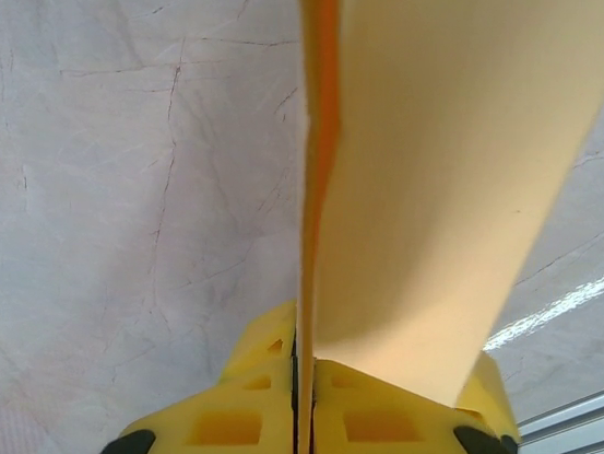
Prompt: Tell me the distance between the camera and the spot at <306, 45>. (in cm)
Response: 15.7

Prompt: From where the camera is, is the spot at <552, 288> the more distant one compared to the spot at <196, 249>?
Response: No.

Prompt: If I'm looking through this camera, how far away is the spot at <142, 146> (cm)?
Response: 20.5

